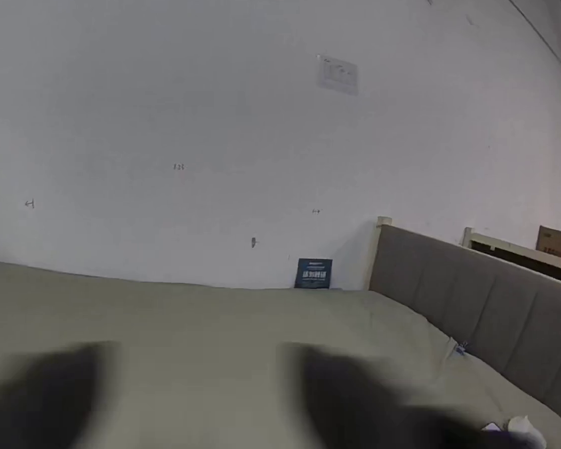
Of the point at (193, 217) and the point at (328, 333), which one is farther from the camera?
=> point at (193, 217)
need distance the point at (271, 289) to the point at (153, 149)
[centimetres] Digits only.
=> 74.9
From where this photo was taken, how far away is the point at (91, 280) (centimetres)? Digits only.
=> 89.4
